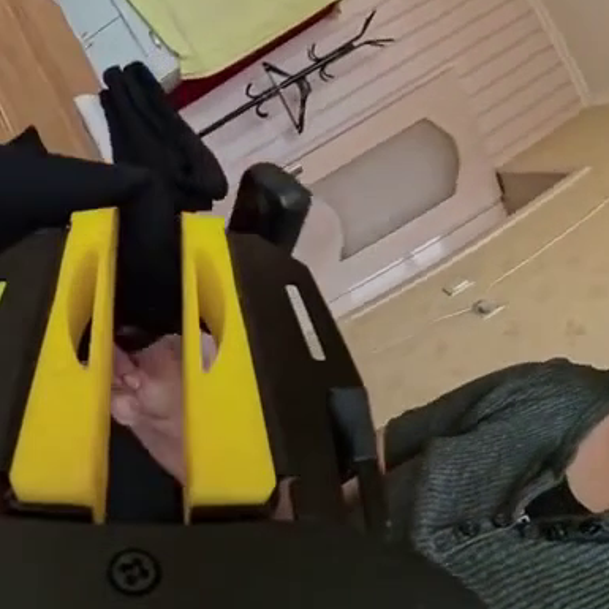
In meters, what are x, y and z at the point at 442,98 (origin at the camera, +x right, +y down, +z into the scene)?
(1.064, -1.394, 3.003)

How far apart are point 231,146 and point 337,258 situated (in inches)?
43.33

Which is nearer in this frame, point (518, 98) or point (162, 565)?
point (162, 565)

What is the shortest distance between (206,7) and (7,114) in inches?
86.95

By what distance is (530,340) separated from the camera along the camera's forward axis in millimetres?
1404

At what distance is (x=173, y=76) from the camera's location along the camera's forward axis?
2.398 metres

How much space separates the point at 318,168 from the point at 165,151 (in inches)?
81.12

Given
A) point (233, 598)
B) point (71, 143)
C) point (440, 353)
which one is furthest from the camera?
point (440, 353)

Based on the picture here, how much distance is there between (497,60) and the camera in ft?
10.021

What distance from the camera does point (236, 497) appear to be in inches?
2.69

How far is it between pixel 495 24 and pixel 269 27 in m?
1.872

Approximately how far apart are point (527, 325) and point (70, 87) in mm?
1650

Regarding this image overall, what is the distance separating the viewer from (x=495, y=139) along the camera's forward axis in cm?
318.9

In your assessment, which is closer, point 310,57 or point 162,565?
point 162,565

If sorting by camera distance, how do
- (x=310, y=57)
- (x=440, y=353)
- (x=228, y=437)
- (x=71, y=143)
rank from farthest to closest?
(x=310, y=57), (x=440, y=353), (x=71, y=143), (x=228, y=437)

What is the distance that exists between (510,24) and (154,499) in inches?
153.29

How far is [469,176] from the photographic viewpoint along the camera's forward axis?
124.89 inches

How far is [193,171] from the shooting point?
1158 mm

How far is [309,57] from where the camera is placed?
2818 millimetres

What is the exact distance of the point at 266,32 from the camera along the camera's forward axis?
2.498 metres

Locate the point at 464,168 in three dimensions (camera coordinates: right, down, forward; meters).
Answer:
(1.204, -0.921, 3.152)

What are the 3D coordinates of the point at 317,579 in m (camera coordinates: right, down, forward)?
(0.004, 0.036, 0.056)
